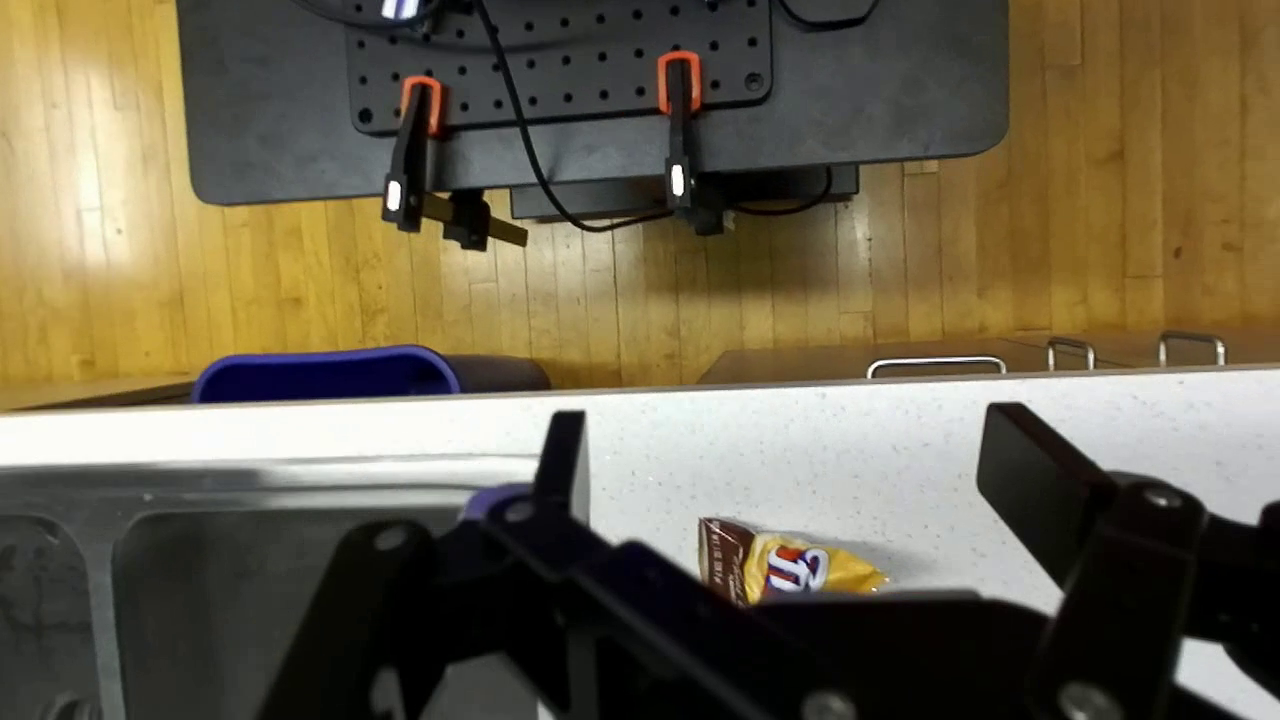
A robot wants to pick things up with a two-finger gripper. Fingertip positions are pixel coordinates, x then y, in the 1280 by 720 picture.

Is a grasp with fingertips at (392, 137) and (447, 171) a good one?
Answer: Yes

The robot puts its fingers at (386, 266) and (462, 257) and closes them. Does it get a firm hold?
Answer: No

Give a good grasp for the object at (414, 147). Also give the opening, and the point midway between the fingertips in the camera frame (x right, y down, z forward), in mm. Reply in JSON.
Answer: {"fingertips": [[382, 164], [451, 169]], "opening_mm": 53, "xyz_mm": [-165, -132, 522]}

